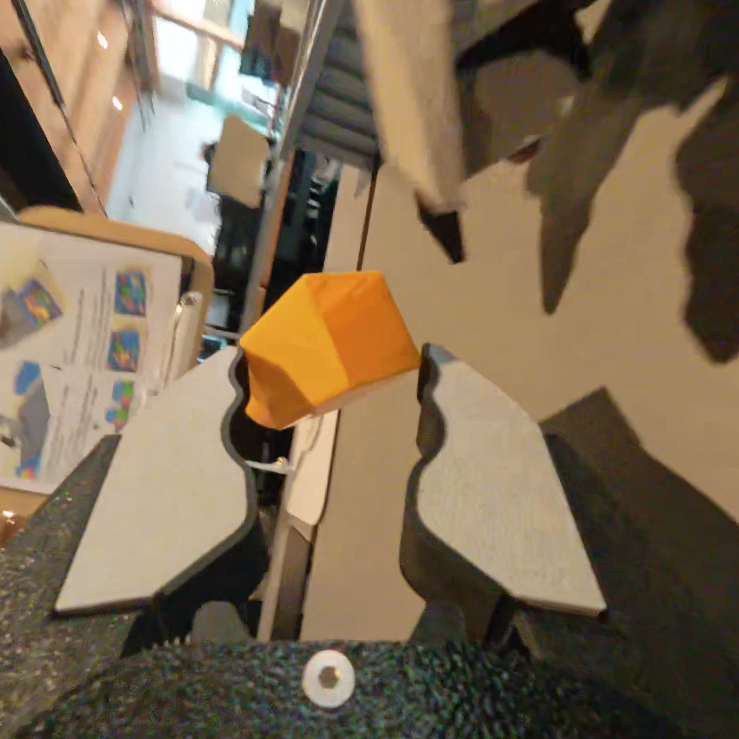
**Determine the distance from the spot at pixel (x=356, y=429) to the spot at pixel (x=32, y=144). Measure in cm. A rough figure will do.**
430 centimeters.

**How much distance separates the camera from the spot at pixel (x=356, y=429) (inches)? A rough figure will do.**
14 inches.

